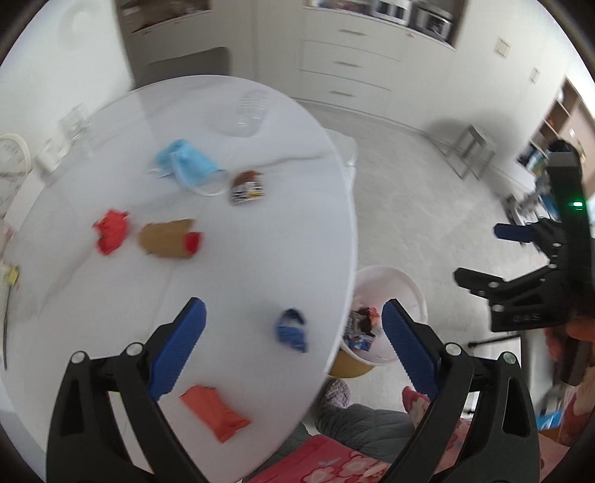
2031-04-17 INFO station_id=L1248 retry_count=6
Prompt: What distance is there between the spot near <247, 187> and the white round table near <260, 241>, in metres? Round it. Leave out the unit.
Response: 0.09

Prompt: Camera distance of the spot near <247, 187>, in metres? Round it. Leave out the unit.
Response: 0.34

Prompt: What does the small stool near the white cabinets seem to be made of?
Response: It seems to be made of metal.

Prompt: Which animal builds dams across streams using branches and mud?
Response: Beavers build dams across streams using branches and mud.

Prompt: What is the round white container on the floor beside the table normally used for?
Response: It is normally used for holding rubbish.

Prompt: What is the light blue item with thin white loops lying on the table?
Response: It is a disposable face mask.

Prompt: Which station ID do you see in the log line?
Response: L1248

